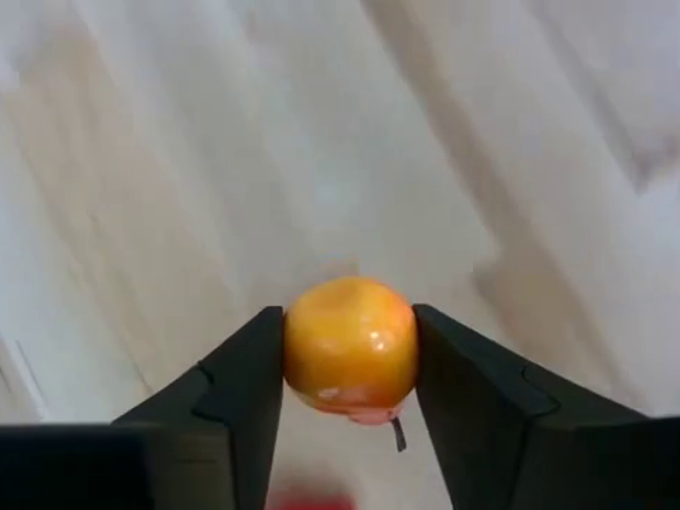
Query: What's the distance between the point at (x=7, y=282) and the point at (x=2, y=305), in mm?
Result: Approx. 9 mm.
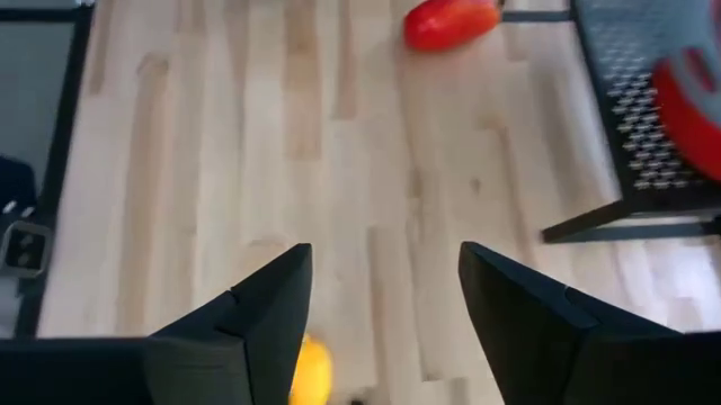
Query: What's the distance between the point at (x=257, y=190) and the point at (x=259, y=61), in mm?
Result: Approx. 164 mm.
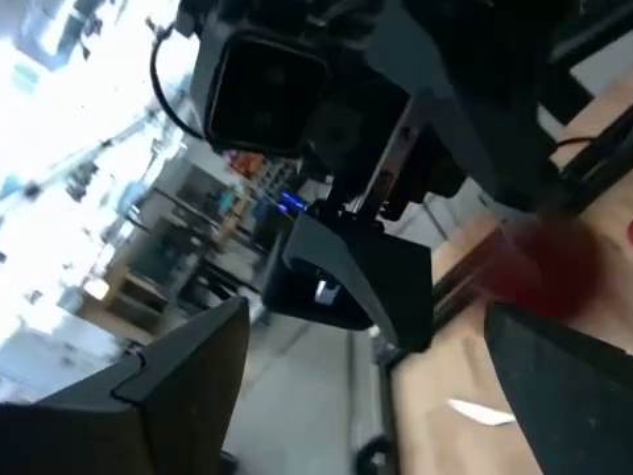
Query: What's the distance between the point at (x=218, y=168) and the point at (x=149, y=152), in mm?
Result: Approx. 740 mm.
